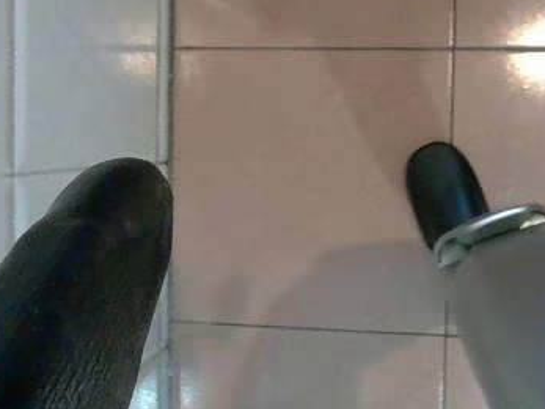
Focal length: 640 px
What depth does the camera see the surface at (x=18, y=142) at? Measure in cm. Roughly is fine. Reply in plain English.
Looking through the camera, the surface at (x=18, y=142) is about 42 cm away.
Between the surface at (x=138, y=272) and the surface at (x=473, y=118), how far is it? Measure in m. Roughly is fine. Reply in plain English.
The distance of the surface at (x=473, y=118) from the surface at (x=138, y=272) is about 0.58 m.
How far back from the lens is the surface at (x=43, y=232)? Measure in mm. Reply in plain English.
The estimated depth of the surface at (x=43, y=232) from the camera is 79 mm.
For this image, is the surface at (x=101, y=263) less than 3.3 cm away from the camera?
no
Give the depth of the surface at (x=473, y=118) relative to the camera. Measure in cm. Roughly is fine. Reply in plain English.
Looking through the camera, the surface at (x=473, y=118) is about 62 cm away.
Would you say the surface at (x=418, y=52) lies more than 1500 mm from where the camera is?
no
